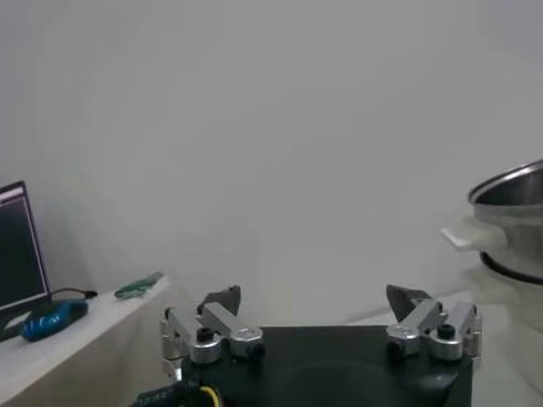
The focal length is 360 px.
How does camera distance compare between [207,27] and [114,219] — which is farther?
[114,219]

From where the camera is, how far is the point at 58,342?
430mm

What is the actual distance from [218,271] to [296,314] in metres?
0.182

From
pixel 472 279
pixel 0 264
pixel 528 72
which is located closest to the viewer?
pixel 472 279

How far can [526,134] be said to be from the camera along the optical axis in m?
0.618

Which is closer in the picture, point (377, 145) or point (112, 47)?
point (377, 145)

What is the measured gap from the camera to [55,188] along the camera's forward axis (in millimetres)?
795

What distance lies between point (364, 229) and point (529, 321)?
0.365 meters

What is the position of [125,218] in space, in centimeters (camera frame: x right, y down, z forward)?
(-30.2, 3.1, 77.3)

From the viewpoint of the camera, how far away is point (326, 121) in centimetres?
67.5

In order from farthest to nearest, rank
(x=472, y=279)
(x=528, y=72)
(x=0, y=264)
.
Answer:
(x=0, y=264), (x=528, y=72), (x=472, y=279)

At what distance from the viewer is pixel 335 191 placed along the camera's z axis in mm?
688

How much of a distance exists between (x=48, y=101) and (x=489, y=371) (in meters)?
0.907

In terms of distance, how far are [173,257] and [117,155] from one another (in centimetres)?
23.5

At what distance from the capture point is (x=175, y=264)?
0.765 metres

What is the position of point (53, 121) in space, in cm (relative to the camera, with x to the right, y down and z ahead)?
(-44.8, -17.0, 77.6)

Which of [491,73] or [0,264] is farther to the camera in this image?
[0,264]

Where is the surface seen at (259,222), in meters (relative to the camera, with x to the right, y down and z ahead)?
(-0.023, 0.038, 0.722)

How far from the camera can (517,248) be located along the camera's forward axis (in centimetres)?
31.9

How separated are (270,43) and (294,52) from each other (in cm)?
4.9

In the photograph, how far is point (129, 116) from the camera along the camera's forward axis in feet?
2.441

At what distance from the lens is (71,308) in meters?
0.505

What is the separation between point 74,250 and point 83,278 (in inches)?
2.47
